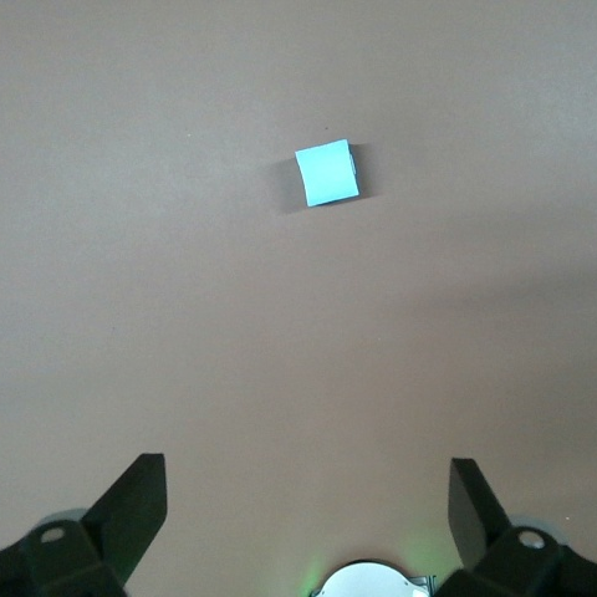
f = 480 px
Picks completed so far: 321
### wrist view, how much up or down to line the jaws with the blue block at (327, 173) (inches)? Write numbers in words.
Up by seven inches.

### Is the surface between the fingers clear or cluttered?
Clear

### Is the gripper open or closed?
It's open

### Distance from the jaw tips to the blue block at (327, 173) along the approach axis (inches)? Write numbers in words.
Fifteen inches.

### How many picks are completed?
321 picks

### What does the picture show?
A small light blue block sits on a plain greyish surface, with two black gripper fingers and a round white part at the bottom edge.

